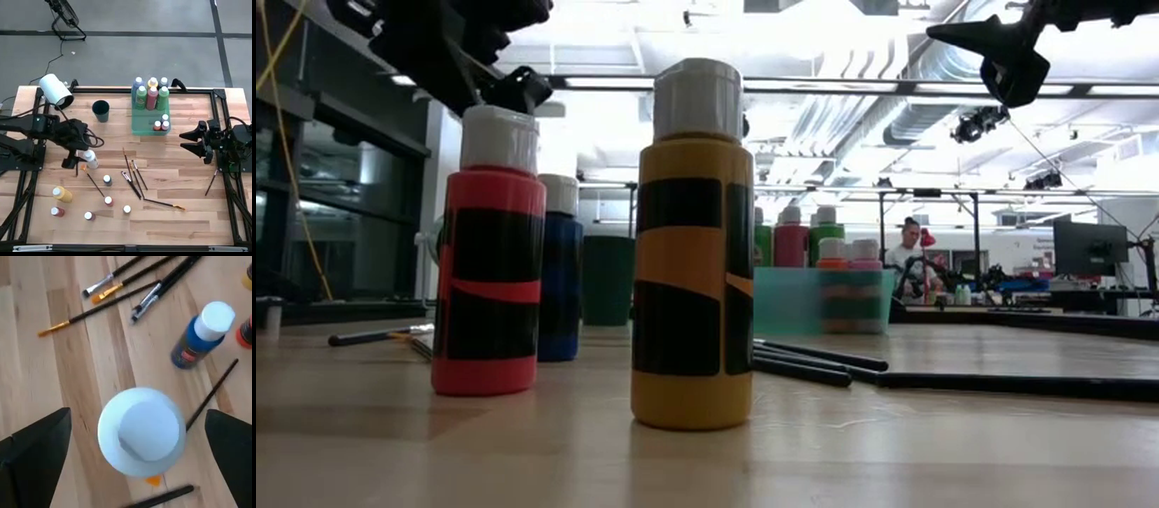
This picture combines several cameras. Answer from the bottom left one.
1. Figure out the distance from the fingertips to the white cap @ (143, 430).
4 millimeters
